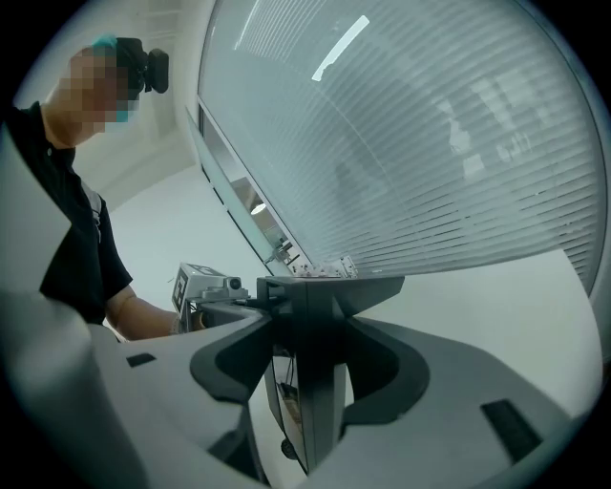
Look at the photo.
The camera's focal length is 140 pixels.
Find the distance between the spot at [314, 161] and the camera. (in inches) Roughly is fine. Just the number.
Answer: 17
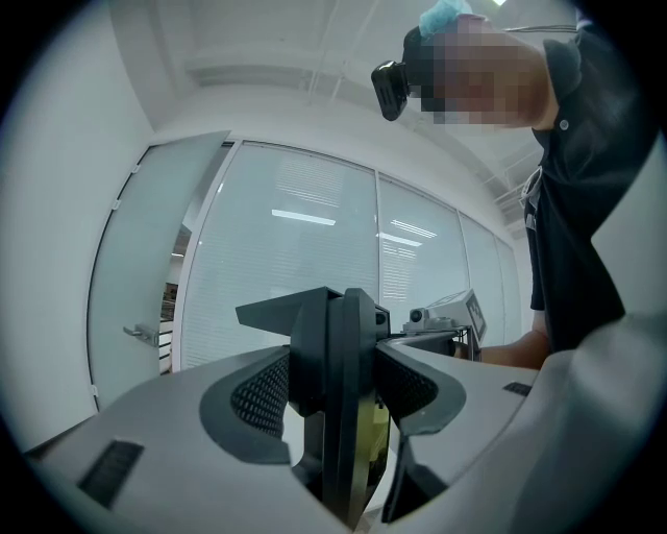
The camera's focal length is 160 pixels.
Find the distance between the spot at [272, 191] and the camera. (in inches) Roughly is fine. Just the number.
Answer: 35
